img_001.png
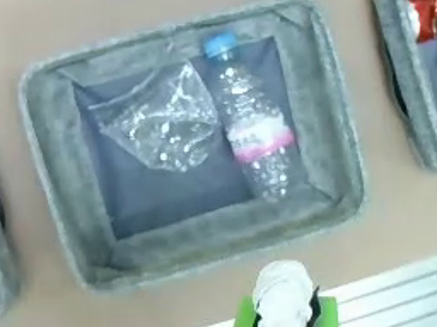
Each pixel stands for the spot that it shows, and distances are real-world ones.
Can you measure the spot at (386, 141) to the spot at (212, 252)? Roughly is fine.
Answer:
Close to 22 cm.
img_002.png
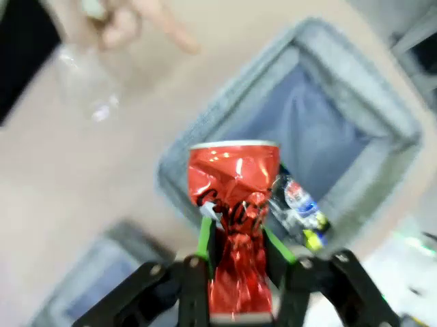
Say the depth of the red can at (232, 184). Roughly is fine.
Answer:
Approximately 12 cm.
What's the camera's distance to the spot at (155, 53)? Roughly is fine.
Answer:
I'd say 33 cm.
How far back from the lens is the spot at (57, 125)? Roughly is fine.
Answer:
The camera is 34 cm from the spot at (57, 125).
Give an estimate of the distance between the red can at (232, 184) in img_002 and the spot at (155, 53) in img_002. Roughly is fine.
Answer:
It comes to 30 cm.
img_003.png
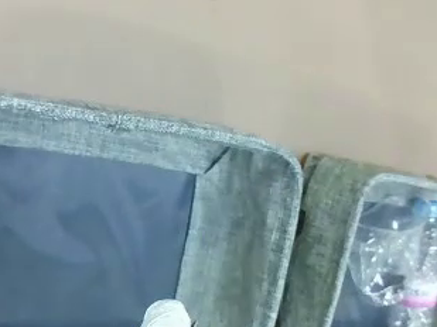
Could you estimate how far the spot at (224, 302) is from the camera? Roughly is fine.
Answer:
It's about 43 cm away.
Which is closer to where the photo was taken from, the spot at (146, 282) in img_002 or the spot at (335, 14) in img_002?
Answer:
Going with the spot at (146, 282) in img_002.
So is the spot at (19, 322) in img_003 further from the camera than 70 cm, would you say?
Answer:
No
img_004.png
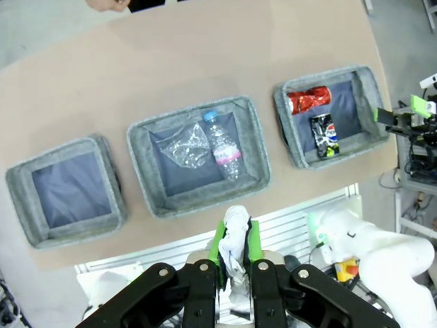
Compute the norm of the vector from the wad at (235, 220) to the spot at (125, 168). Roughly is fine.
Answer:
It's about 51 cm.
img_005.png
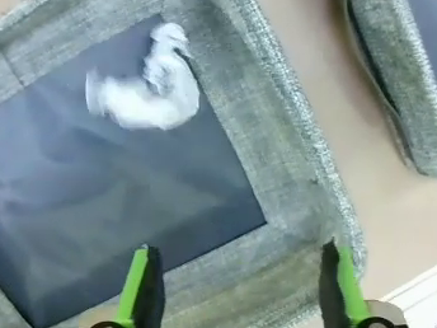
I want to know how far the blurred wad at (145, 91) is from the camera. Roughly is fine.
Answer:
Approximately 28 cm.
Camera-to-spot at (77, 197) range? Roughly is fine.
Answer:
30 cm, roughly.
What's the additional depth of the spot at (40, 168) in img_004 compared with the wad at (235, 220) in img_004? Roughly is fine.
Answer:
Close to 41 cm.
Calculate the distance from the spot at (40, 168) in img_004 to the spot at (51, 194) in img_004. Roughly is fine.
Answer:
Estimated: 8 cm.
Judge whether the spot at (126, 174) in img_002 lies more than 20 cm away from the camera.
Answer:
Yes
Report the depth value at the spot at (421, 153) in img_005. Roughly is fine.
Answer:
About 29 cm from the camera.
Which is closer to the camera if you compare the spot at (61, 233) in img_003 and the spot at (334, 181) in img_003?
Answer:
The spot at (61, 233) in img_003 sits closer.
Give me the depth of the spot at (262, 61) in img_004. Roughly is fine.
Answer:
Around 62 cm.
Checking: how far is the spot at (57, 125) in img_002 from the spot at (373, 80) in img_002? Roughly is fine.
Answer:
That's roughly 46 cm.
